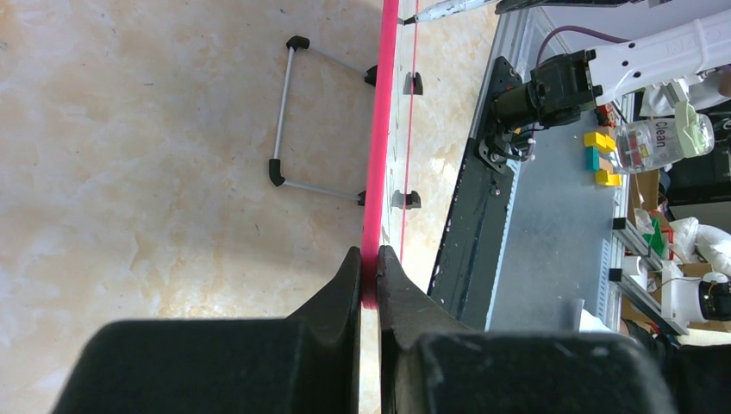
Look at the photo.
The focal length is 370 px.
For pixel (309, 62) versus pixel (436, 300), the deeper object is pixel (436, 300).
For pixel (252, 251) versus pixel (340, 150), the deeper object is pixel (340, 150).
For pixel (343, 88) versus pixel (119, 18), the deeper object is pixel (343, 88).
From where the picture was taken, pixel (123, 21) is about 28.8 cm away.
